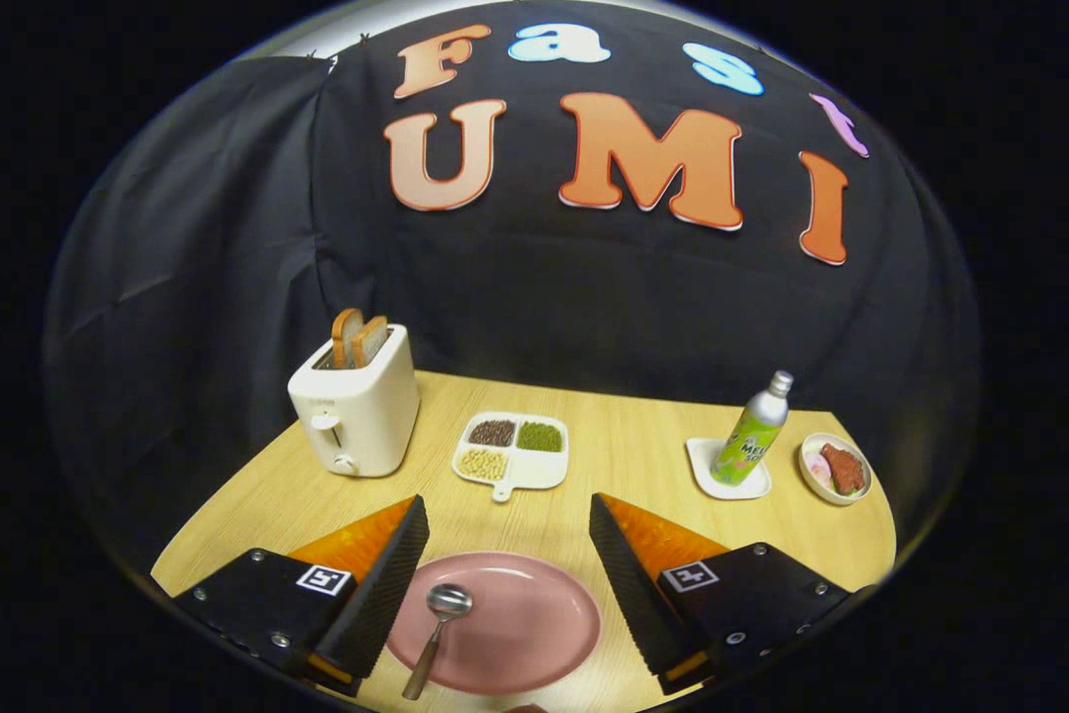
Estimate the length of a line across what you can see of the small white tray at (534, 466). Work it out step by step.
Physical size ~ 16.5 cm
Edge pixels: (454, 453), (567, 462)
Apparent size = sqrt((567 - 454)**2 + (462 - 453)**2) = 113 px
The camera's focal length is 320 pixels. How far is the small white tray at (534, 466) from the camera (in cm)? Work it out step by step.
Depth = focal length * physical size / apparent size = 320 * 16.5 / 113 = 46.7 cm
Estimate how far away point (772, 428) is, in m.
0.297
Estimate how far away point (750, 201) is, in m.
0.400
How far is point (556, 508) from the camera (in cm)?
37.1
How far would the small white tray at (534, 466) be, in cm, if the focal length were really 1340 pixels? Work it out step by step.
Depth = focal length * physical size / apparent size = 1340 * 16.5 / 113 = 195.7 cm
